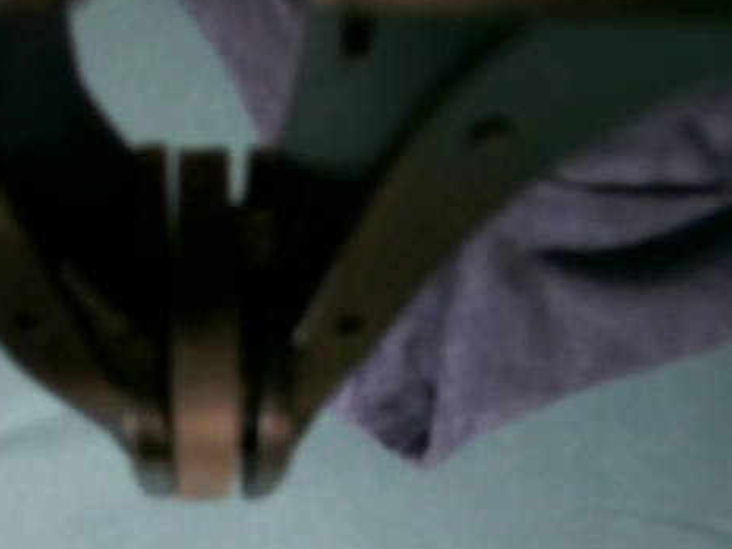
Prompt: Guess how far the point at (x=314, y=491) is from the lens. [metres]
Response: 0.277 m

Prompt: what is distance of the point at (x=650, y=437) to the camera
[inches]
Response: 11.2 in

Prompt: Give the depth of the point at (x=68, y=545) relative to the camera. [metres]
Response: 0.271 m

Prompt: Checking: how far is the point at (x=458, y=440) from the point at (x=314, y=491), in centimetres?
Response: 6.0 cm

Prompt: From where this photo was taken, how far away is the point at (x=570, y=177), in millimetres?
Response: 224 mm

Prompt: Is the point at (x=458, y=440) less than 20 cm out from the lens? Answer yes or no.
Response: no

